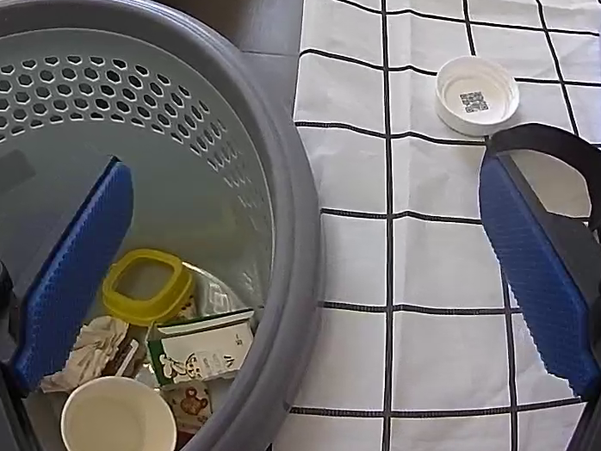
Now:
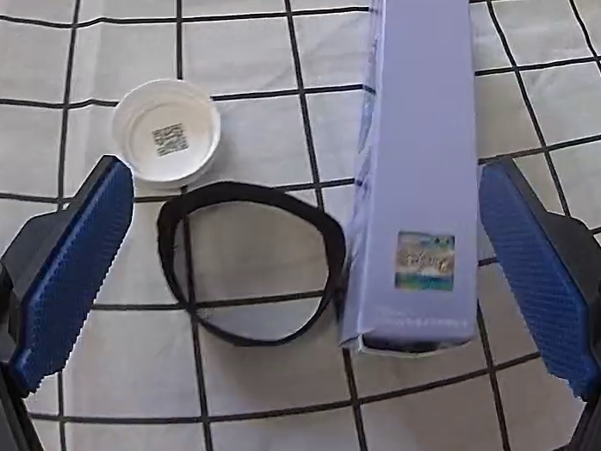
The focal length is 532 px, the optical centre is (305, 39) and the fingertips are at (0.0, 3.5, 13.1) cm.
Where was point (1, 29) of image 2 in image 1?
[324, 3]
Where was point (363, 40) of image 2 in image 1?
[597, 54]
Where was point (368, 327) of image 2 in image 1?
out of view
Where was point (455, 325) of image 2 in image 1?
out of view
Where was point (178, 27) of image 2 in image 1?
[467, 26]
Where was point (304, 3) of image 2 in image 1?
[555, 24]
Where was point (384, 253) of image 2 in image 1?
out of view
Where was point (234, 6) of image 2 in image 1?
[506, 18]
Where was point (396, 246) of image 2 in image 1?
out of view
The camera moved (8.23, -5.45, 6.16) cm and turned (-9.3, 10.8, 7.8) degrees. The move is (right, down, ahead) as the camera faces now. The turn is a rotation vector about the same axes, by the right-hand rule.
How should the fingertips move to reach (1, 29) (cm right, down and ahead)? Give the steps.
Match in image 1: (324, 3)
Lens distortion: too large to triangulate
Depth ≈ 19.9 cm
Right of the camera ≈ -12.9 cm
Down from the camera ≈ -0.4 cm
From the fingertips = (right, down, depth) - fingertips = (-12.9, -0.4, 19.9) - (0.0, 3.5, 13.1) = (-12.9, -3.9, 6.8) cm
Between the fingers? no
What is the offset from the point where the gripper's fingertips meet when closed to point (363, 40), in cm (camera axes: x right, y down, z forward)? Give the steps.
Match in image 1: (597, 54)
Lens distortion: too large to triangulate
Depth ≈ 22.1 cm
Right of the camera = (x - centre x) × depth / focal length = (363 - 305) × 22.1 / 532 = 2.4 cm
Down from the camera = (y - centre y) × depth / focal length = (40 - 39) × 22.1 / 532 = 0.0 cm
From the fingertips = (right, down, depth) - fingertips = (2.4, 0.0, 22.1) - (0.0, 3.5, 13.1) = (2.4, -3.5, 9.0) cm
Between the fingers? no
